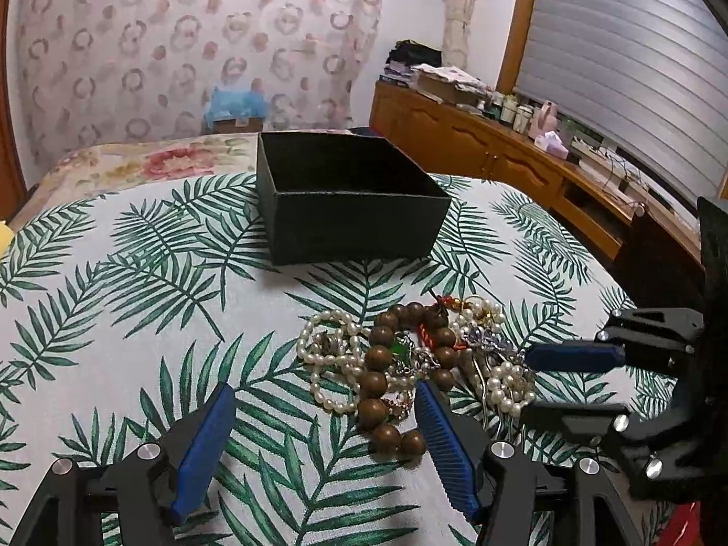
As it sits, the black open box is 57 millimeters tall.
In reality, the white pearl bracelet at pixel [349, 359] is 34 millimeters wide.
